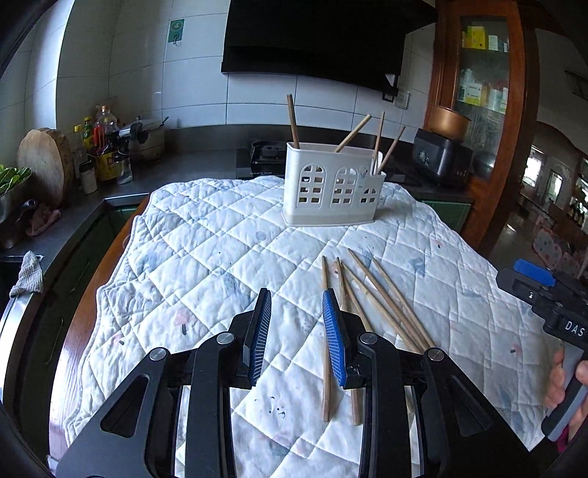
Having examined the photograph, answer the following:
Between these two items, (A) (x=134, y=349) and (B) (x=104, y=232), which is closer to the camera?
(A) (x=134, y=349)

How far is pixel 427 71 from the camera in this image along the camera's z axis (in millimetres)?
945

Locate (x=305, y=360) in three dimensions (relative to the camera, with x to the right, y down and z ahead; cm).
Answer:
(0.9, 12.4, 20.6)

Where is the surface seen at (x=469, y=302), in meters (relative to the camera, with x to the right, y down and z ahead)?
(0.282, 0.104, 0.280)

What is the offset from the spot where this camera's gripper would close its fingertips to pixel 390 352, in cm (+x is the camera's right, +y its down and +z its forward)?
(3.3, 0.6, -6.2)

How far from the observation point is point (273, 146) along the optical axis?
2.890ft

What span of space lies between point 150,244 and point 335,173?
1.113ft

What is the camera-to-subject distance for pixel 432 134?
2.828ft

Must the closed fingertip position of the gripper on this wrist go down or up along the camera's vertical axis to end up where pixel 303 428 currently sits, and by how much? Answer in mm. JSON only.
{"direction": "down", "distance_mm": 129}

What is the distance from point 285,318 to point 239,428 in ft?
0.45

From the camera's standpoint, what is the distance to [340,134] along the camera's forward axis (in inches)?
43.01

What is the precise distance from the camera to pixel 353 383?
0.219ft

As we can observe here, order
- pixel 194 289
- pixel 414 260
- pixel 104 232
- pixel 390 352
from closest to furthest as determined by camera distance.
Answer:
pixel 390 352, pixel 194 289, pixel 414 260, pixel 104 232

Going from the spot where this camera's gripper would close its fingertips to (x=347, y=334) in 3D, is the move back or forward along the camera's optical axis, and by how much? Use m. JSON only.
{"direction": "back", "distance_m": 0.044}

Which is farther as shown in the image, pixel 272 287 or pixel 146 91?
pixel 146 91

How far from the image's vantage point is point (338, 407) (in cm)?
16.4

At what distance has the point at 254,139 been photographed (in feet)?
3.33

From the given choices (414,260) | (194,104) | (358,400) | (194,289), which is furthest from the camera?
(194,104)

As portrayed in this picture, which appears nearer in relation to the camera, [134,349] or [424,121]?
[134,349]

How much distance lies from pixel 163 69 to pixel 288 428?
127.2 centimetres

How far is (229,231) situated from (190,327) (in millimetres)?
197

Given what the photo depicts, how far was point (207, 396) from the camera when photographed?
0.162ft

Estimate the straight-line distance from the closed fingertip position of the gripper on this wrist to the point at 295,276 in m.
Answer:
0.18

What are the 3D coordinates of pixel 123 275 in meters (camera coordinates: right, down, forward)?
(-0.259, 0.057, 0.263)

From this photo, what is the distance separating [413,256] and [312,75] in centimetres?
92.9

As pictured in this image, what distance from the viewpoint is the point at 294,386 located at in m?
0.18

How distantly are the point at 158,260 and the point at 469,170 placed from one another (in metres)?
1.26
